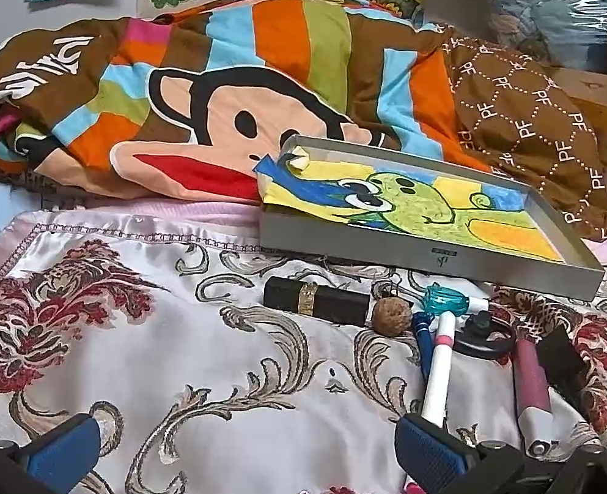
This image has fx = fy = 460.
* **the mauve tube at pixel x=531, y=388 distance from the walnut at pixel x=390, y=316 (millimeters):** 112
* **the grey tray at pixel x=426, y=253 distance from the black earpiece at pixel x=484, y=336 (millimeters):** 104
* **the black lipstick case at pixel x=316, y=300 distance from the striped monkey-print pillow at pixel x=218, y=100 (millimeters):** 387
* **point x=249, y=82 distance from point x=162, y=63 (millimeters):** 129
